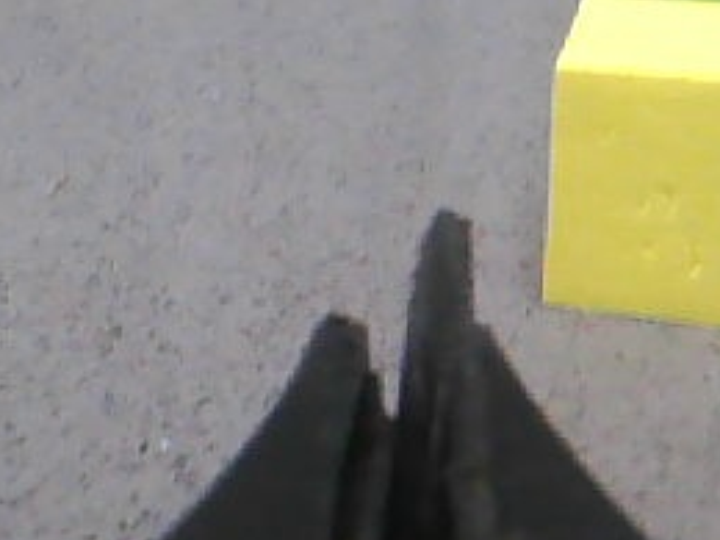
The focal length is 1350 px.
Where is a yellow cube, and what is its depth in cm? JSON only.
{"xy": [682, 101], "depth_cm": 30.7}
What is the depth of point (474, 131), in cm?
44.0
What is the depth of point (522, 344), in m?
0.32
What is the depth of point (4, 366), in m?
0.30
